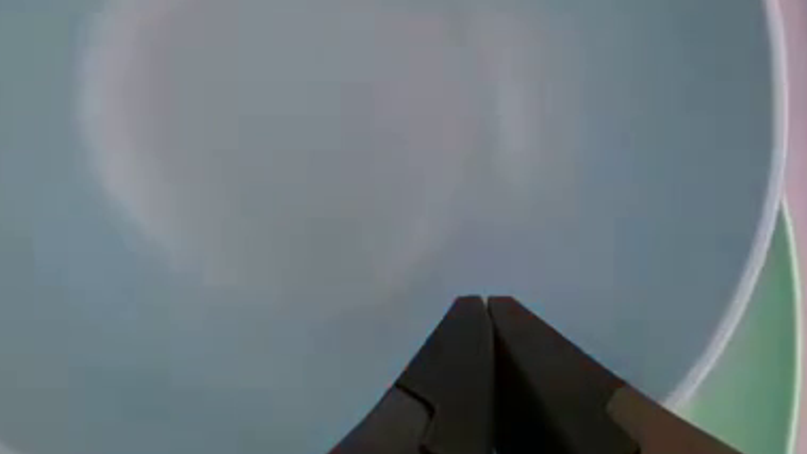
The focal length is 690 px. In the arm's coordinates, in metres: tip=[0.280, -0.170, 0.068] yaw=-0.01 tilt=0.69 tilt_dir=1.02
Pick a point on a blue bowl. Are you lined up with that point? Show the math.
Blue bowl: at (211, 82)
Spot straight below the gripper: (373, 332)
Gap right in the picture ≈ -0.039 m
Gap up in the picture ≈ 0.057 m
Picture right, in the arm's axes = (cos(yaw), sin(yaw)) = (cos(-0.01), sin(-0.01)) = (1.000, -0.010)
Picture up, in the arm's axes = (-sin(yaw), cos(yaw)) = (0.010, 1.000)
Move = gap right · picture right + gap up · picture up = -0.039 · (1.000, -0.010) + 0.057 · (0.010, 1.000) = (-0.038, 0.057) m
Goal = tip + move = (0.280, -0.170) + (-0.038, 0.057) = (0.242, -0.113) m
Distance to move = √((-0.038)² + 0.057²) = 0.069 m
Lined up (within 0.02 m)? 0.069 ≥ 0.02, so no
